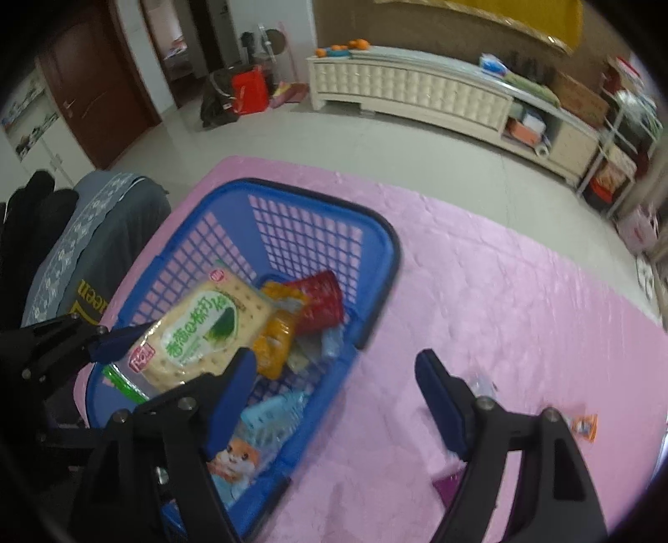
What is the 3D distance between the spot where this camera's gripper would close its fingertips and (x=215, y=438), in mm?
78

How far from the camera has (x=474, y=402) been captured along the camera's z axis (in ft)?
0.23

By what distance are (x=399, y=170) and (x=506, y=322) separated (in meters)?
0.93

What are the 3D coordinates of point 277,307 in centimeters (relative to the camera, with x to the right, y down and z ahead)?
(-4.6, 1.9, 19.8)

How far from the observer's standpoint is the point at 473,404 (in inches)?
2.77

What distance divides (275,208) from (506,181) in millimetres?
1217

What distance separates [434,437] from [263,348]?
0.18 m

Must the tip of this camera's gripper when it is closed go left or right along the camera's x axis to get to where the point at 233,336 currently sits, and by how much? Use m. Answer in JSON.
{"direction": "left", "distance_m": 0.067}

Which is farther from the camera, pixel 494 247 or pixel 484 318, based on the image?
pixel 494 247

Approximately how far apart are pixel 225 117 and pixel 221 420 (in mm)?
1904

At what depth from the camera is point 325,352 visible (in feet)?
0.71

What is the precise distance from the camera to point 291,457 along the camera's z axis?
0.11m

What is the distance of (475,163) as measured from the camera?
1.01 m

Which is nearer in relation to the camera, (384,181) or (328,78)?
(384,181)

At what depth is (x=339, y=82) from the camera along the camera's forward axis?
1.13 metres

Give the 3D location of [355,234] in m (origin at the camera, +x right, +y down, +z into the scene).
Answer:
(0.015, -0.037, 0.189)

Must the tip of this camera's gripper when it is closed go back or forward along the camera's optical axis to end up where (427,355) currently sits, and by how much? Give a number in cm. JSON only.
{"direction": "back", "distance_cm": 2.7}

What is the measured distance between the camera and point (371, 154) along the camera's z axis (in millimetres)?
1075

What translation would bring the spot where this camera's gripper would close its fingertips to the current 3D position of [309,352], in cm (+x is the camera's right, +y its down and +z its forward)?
(-2.5, 3.0, 11.0)

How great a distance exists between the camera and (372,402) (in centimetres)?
22.8

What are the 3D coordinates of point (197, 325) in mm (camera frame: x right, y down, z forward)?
(-86, 26, 142)

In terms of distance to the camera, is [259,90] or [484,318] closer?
[484,318]

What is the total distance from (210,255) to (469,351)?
0.933 feet

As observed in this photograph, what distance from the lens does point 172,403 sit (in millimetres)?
68

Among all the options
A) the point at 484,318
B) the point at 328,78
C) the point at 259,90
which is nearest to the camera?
the point at 484,318

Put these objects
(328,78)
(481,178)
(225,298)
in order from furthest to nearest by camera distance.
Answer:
(328,78)
(481,178)
(225,298)

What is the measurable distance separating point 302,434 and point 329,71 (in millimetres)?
1587
